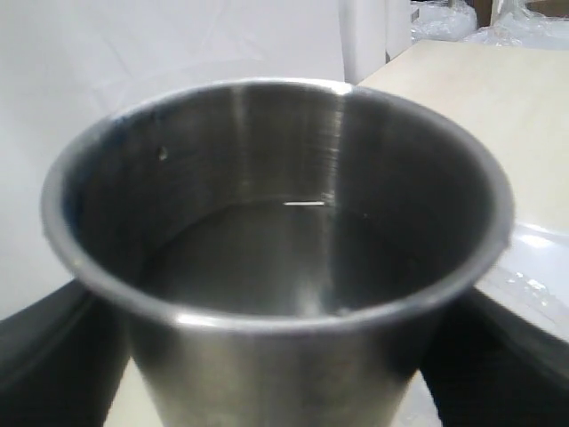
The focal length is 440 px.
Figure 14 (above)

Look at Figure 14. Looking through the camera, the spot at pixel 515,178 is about 51.8 centimetres away.
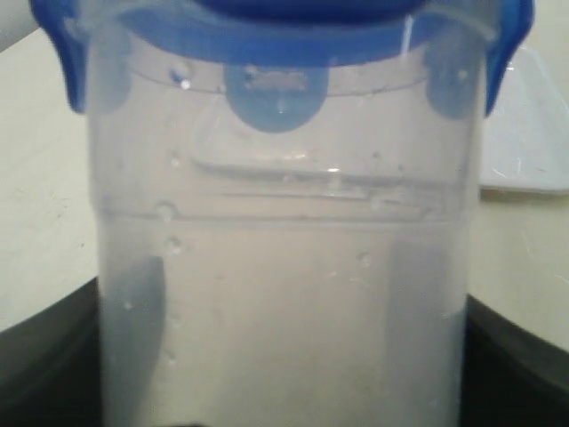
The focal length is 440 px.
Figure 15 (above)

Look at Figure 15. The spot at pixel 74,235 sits 25.8 centimetres from the camera.
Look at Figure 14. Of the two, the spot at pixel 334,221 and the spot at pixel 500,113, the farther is the spot at pixel 500,113.
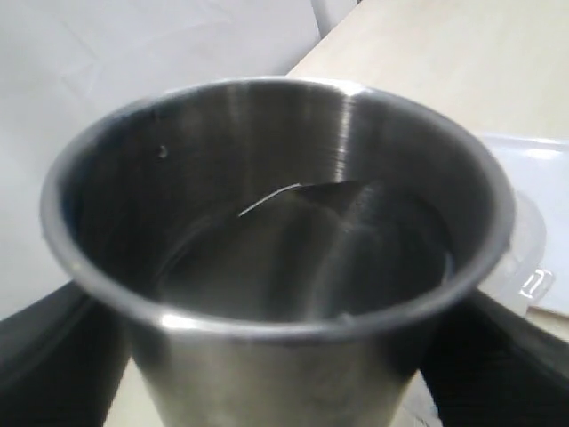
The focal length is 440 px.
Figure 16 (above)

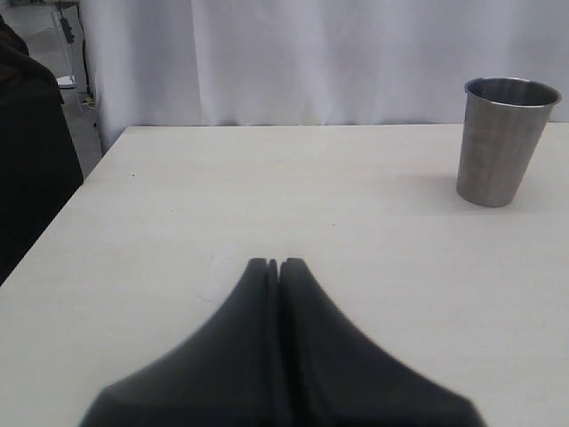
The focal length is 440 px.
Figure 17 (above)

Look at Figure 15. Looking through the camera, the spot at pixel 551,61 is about 36.2 centimetres away.
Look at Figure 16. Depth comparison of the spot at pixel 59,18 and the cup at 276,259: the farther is the spot at pixel 59,18.
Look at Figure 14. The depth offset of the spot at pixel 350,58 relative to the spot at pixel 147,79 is 29.4 centimetres.
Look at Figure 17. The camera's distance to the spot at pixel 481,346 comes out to 33.0 centimetres.
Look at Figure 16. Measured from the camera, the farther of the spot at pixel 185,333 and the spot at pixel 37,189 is the spot at pixel 37,189.
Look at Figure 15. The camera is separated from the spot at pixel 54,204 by 28.1 centimetres.
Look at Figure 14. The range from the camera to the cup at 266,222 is 15.1 centimetres.
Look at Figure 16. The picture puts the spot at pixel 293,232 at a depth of 15.2 centimetres.
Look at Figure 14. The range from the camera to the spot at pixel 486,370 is 8.5 centimetres.
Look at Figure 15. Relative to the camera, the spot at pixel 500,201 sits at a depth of 25.2 centimetres.
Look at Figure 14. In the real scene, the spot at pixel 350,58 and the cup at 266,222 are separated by 70.6 centimetres, point to point.
